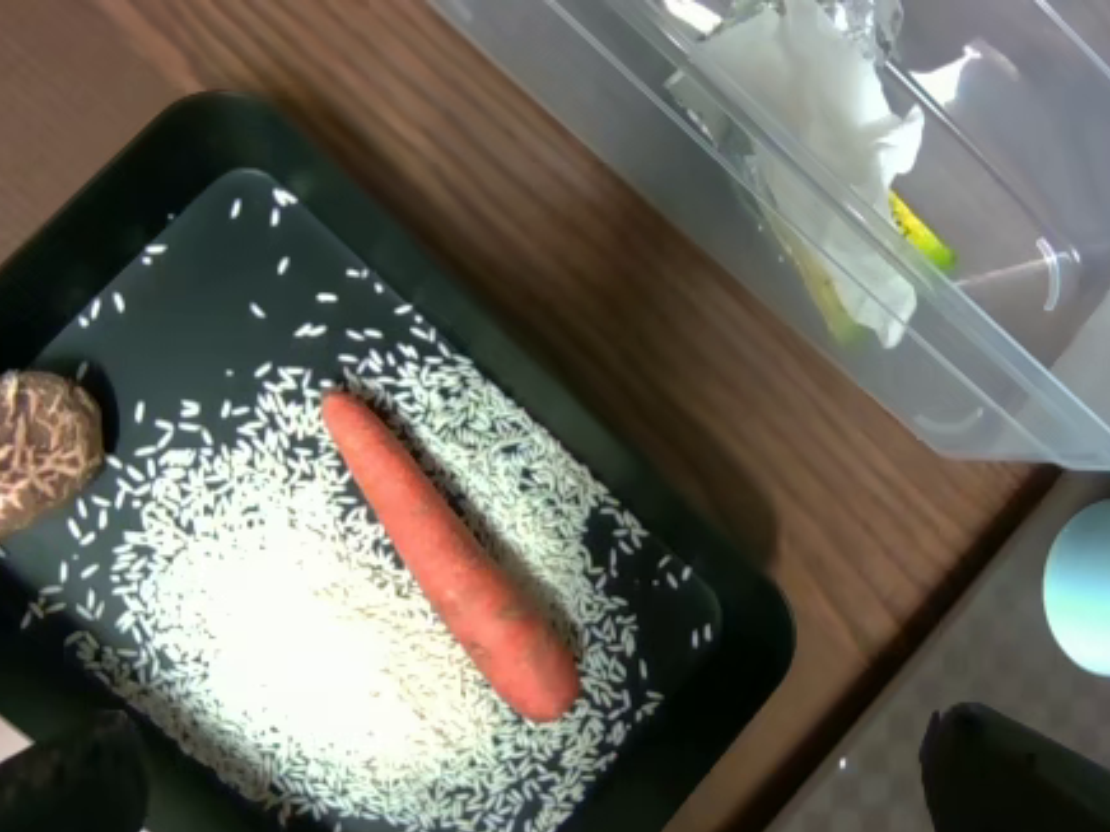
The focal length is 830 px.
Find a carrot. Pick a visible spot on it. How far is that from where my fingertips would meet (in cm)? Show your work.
Where the fingertips would meet: at (527, 752), depth ~ 9.5 cm
Carrot: at (495, 622), depth ~ 27.7 cm
Ahead = object depth - fingertip depth = 27.7 - 9.5 = 18.2 cm
Right of the fingertips ~ -1.3 cm
Down from the fingertips ~ 2.0 cm
Distance = sqrt(ahead**2 + right**2 + down**2) = sqrt(18.2**2 + (-1.3)**2 + 2.0**2) = 18.4 cm
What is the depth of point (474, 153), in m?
0.31
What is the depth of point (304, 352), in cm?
29.3
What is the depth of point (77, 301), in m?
0.27
